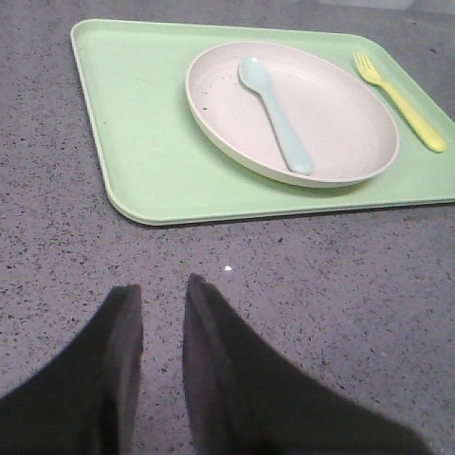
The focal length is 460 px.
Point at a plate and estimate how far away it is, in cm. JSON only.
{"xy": [333, 114], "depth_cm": 45.7}
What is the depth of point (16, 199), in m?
0.33
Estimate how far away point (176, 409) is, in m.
0.25
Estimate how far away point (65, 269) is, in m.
0.30
